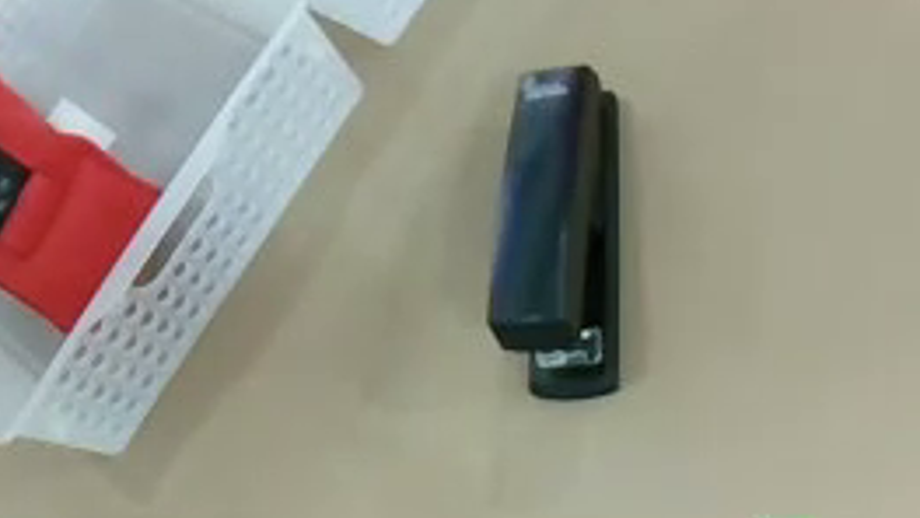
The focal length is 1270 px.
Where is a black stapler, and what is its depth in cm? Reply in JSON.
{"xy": [557, 274], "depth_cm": 41.2}
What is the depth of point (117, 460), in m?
0.532
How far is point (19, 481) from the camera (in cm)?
55.4
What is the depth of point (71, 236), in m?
0.491
